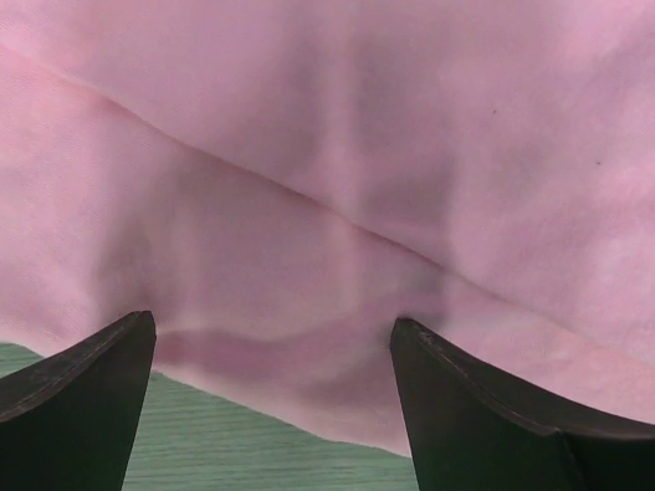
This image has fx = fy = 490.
Could you work out how far sideways the hand must move to line up with the pink cloth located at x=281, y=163?
right 3 millimeters
